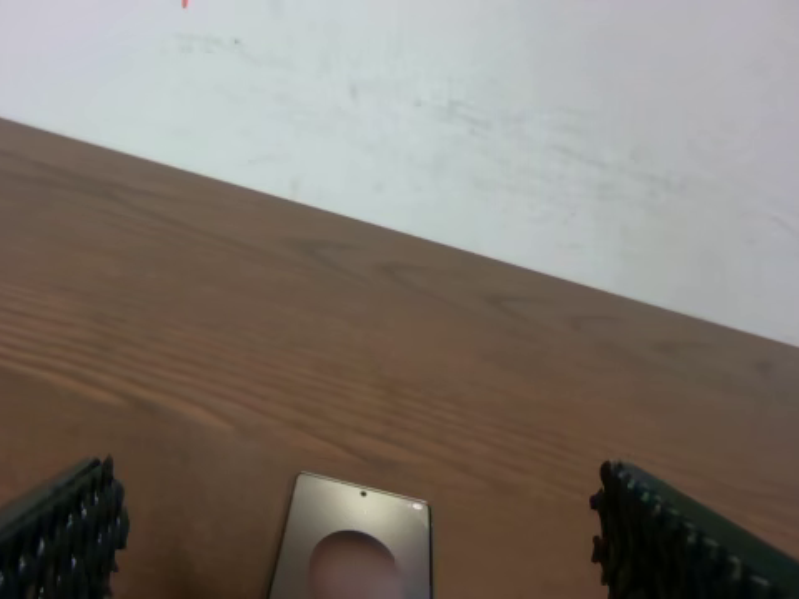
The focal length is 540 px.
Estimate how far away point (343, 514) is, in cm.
28.2
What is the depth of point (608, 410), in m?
0.444
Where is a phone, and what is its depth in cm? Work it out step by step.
Pixel: (355, 548)
Edge pixels: (283, 535), (430, 535)
Apparent size = 430 − 283 = 147 px
Real size ≈ 7.7 cm
Depth = focal length × real size / apparent size = 540 × 7.7 / 147 = 28.3 cm
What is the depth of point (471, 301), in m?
0.534
